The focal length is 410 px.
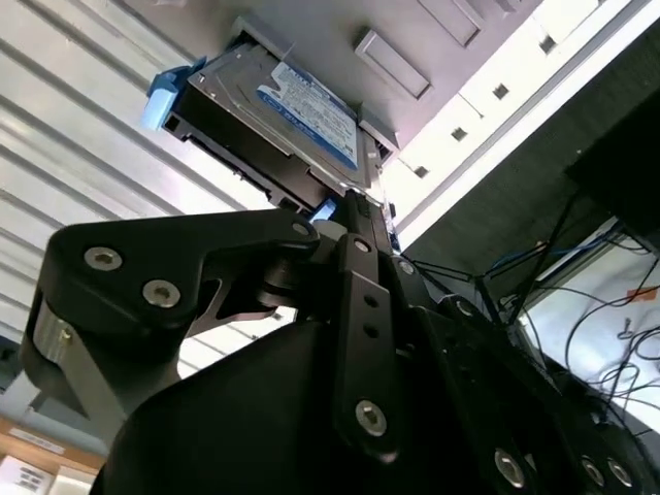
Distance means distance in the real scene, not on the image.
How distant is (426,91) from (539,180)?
1.00 m

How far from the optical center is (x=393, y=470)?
62 millimetres

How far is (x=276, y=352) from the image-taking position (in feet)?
0.25

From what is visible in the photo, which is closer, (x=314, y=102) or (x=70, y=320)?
(x=70, y=320)

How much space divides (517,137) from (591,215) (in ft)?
3.51

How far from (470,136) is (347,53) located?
109mm

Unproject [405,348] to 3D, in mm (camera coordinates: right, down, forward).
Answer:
(18, 25, 97)

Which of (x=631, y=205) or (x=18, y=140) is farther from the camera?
(x=631, y=205)

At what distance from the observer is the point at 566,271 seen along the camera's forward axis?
3.960ft

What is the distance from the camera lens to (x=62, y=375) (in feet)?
0.26

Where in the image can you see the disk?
(309, 107)

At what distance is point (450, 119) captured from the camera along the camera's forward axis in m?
0.29

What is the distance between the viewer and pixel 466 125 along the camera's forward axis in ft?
0.95

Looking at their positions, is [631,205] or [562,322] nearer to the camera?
[631,205]

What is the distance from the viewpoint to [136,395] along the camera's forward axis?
2.62 inches

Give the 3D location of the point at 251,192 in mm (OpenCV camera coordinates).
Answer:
(-63, -43, 334)

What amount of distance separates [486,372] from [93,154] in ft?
1.09

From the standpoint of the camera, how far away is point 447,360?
0.275 feet
